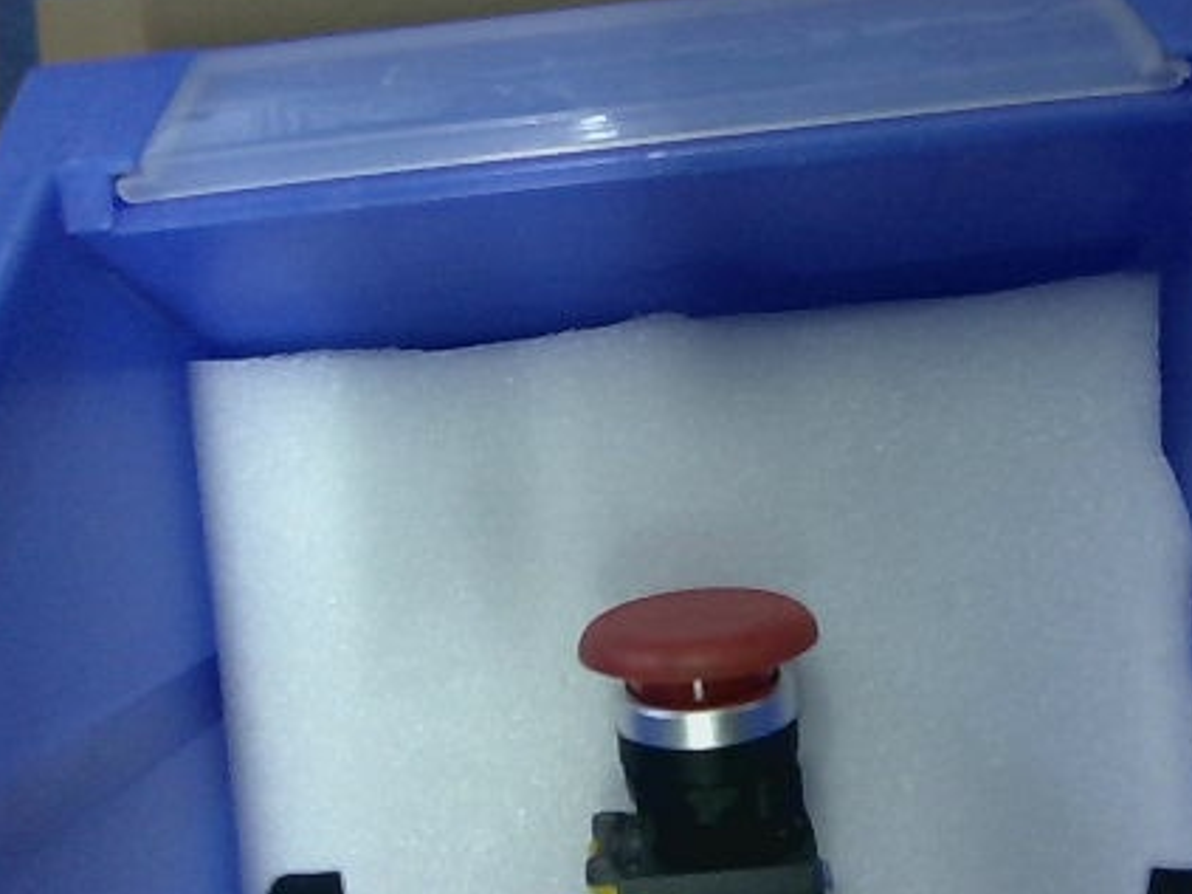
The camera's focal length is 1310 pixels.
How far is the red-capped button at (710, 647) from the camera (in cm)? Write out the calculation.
Actual size ≈ 3.6 cm
Opposite edges: (579, 647), (807, 647)
Size in pixels = 807 - 579 = 228 px
Distance = focal length · actual size / size in pixels = 1310 · 3.6 / 228 = 20.7 cm
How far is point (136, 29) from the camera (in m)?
0.259
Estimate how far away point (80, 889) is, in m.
0.184
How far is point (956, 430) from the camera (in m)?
0.228
